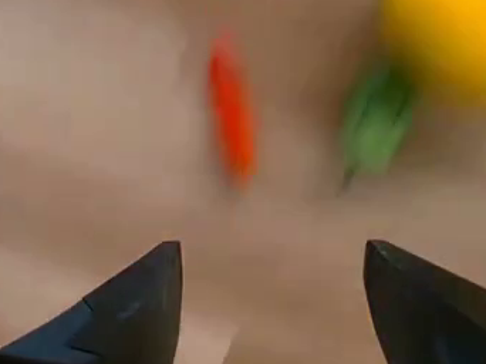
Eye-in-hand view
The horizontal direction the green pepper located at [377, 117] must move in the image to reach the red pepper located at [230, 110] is left.
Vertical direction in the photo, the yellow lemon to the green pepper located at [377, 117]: down.
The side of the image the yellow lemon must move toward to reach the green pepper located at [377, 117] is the left.
